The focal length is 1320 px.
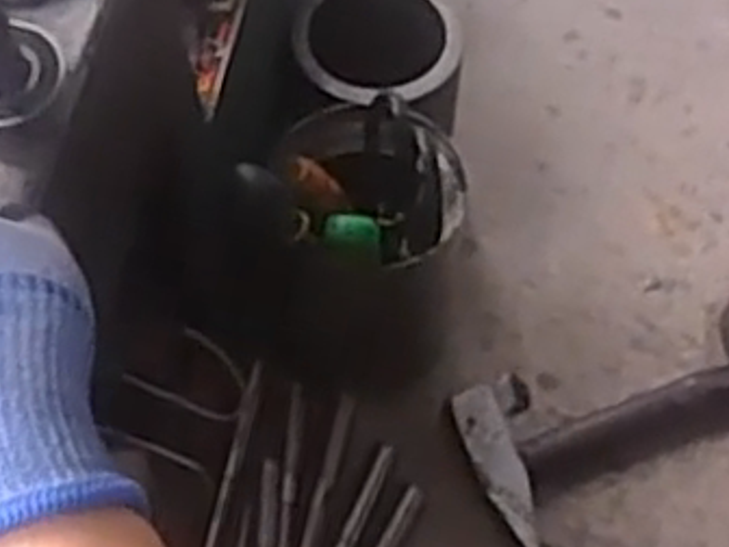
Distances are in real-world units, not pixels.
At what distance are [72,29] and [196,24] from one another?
242mm

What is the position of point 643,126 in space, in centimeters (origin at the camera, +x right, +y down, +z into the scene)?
(20.7, -10.8, 101.0)

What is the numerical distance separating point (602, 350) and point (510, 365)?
0.208 feet

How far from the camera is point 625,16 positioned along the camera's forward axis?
105.2 centimetres

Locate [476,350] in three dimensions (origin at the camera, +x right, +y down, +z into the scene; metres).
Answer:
(0.076, 0.054, 0.917)

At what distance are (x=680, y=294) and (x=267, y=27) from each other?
34.2cm

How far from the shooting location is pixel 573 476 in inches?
33.90

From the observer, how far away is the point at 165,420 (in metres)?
0.75

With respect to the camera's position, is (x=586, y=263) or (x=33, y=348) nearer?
(x=33, y=348)

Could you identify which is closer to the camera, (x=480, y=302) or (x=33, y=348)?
(x=33, y=348)

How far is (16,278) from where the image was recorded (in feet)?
1.04

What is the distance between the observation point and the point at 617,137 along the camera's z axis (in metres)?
1.00

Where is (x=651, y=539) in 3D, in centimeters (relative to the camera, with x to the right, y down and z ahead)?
(18.2, 17.0, 84.9)

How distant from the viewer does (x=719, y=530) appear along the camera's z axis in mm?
856

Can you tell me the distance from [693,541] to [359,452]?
8.63 inches

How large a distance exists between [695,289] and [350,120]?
0.29 meters

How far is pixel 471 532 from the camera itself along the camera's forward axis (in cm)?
83.5

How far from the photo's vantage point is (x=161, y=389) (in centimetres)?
73.2

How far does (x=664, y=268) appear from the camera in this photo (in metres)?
0.95
